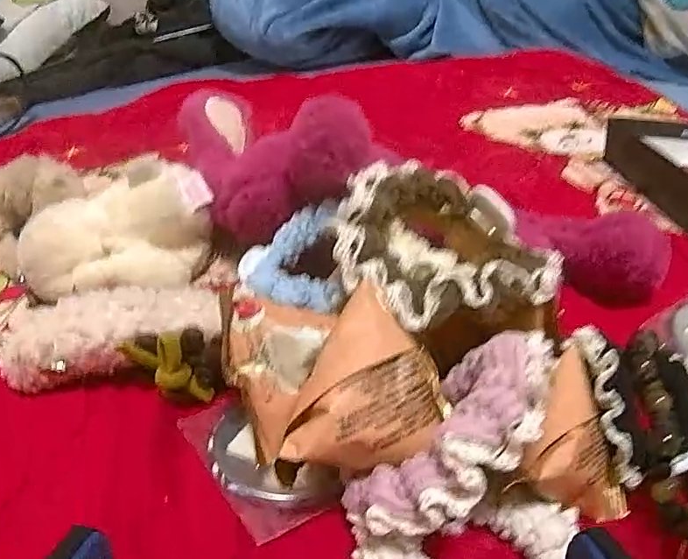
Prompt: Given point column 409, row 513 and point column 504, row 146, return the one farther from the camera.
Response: point column 504, row 146

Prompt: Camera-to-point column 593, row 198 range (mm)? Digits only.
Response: 329

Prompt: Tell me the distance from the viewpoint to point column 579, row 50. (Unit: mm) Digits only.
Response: 753

